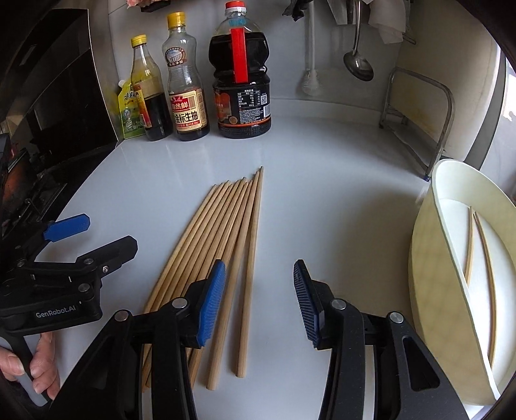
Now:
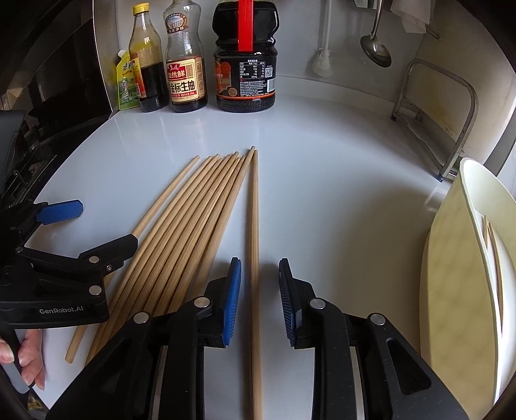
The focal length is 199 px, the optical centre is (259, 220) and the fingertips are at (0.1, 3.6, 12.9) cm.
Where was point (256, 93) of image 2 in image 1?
[254, 120]
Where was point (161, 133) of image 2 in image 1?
[168, 160]
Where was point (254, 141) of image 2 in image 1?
[257, 162]
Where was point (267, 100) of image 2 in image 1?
[265, 125]
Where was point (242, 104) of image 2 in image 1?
[242, 130]
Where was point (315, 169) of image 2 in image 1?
[313, 184]
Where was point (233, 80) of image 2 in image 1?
[233, 109]
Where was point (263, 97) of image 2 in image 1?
[261, 123]
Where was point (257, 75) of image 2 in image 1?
[254, 103]
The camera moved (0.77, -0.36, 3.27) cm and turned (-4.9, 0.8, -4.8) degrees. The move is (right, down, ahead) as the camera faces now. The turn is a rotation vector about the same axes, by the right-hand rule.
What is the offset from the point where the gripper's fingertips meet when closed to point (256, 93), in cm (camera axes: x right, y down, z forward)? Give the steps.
Same point in image 1: (254, 120)
Lens distortion: too large to triangulate
Depth by eye ≈ 25.5 cm
Right of the camera ≈ -0.4 cm
Down from the camera ≈ -19.1 cm
Offset = (right, down, depth) - fingertips = (-0.4, -19.1, 25.5) - (0.1, 3.6, 12.9) = (-0.5, -22.7, 12.6) cm
Between the fingers? no
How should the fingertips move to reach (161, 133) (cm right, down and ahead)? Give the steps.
Same point in image 1: (168, 160)
Lens distortion: too large to triangulate
Depth by eye ≈ 24.7 cm
Right of the camera ≈ -14.4 cm
Down from the camera ≈ -12.9 cm
Offset = (right, down, depth) - fingertips = (-14.4, -12.9, 24.7) - (0.1, 3.6, 12.9) = (-14.5, -16.5, 11.8) cm
Between the fingers? no
